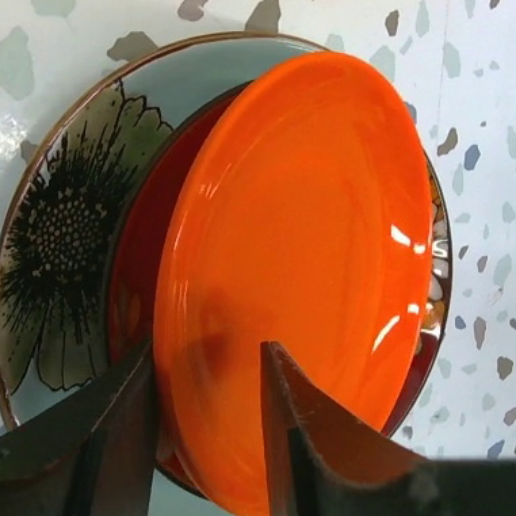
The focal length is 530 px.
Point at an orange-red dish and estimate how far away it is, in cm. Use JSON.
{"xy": [299, 237], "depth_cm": 17.9}
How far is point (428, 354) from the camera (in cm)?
23.0
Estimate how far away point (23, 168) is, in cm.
17.2
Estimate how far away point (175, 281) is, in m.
0.13
